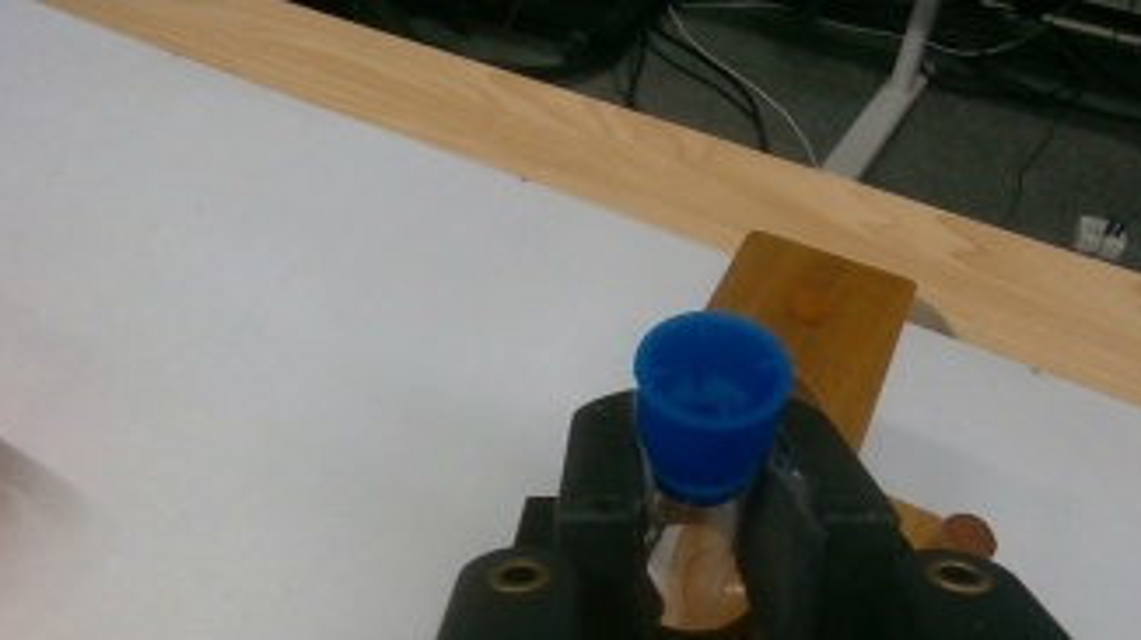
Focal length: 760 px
**Question:** How long is the blue cap near (715, 375), in mm? A rough figure will do.
**Answer:** 19mm

**Question:** How broad is the blue cap near (715, 375), in mm? A rough figure will do.
**Answer:** 13mm

**Question:** What depth would a depth sensor at the camera report for the blue cap near (715, 375), in mm? A rough figure will do.
**Answer:** 73mm

